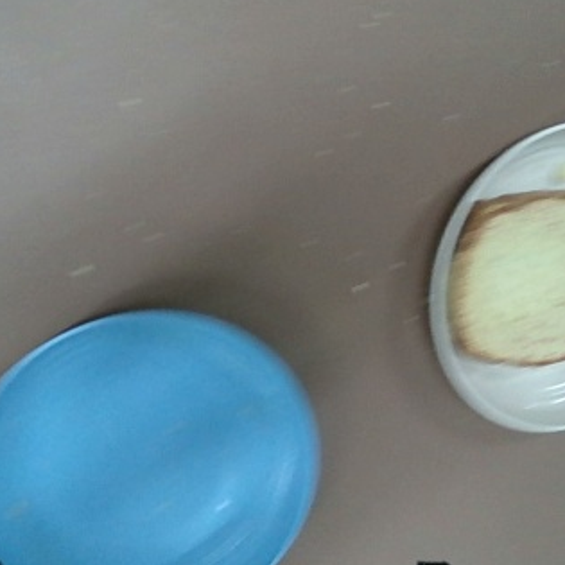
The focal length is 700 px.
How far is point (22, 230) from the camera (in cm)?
36.9
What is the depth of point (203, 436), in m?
0.42
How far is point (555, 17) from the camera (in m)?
0.42
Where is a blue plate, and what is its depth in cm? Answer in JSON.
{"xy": [137, 467], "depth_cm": 41.2}
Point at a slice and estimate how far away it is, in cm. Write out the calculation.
Pixel: (547, 269)
Edge pixels: (553, 192), (553, 361)
Span in the image = 361 - 192 = 169 px
Physical span ~ 10.8 cm
Depth = focal length * physical span / span in the image = 700 * 10.8 / 169 = 44.7 cm
